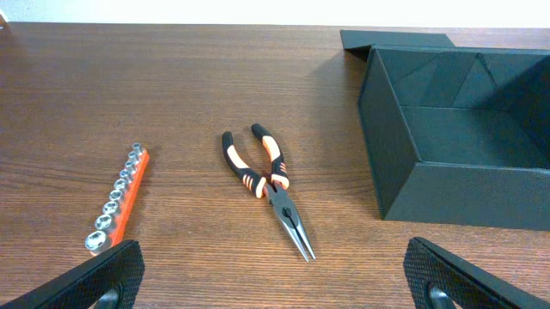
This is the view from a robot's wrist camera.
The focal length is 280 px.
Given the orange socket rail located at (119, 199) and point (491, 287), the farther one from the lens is the orange socket rail located at (119, 199).
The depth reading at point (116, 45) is 0.50 m.
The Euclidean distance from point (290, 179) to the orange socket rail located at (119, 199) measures 0.16 m.
